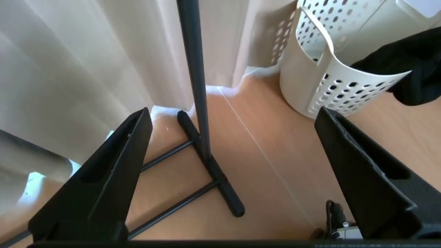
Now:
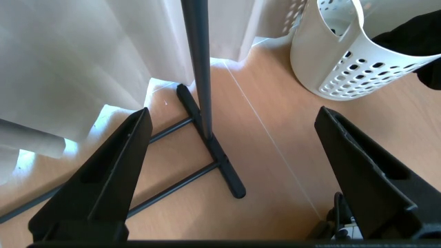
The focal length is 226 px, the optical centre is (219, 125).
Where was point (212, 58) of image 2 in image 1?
[208, 85]
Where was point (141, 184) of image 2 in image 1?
[143, 205]
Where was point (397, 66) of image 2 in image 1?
[370, 85]
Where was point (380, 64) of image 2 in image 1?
[355, 83]
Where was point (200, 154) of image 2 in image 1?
[199, 175]
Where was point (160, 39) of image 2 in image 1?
[163, 69]
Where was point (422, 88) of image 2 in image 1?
[402, 107]
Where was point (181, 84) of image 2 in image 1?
[181, 110]
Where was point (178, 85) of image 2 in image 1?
[178, 112]
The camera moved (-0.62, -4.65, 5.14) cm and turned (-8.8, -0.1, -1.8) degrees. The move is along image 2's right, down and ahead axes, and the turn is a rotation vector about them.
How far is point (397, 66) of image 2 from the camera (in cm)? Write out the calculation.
Match in image 1: (370, 85)
Lens distortion: small
With the camera's turn undone = (370, 85) rotated by (8.8, 0.1, 1.8) degrees = (378, 53)
Parallax in x = 378 - 397 = -19 px
Pixels from centre = 378 - 219 = 159 px
Depth = (focal length * move right - pixels from centre * move ahead) / parallax = (226 * (-0.62) - 159 * 5.14) / (-19) = (-140.12 - 817.26) / (-19) = -957.38 / (-19) = 50.4 cm
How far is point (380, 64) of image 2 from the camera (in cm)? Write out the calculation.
Match in image 1: (355, 83)
Lens distortion: small
With the camera's turn undone = (355, 83) rotated by (8.8, 0.1, 1.8) degrees = (363, 50)
Parallax in x = 363 - 380 = -17 px
Pixels from centre = 363 - 219 = 144 px
Depth = (focal length * move right - pixels from centre * move ahead) / parallax = (226 * (-0.62) - 144 * 5.14) / (-17) = (-140.12 - 740.16) / (-17) = -880.28 / (-17) = 51.8 cm
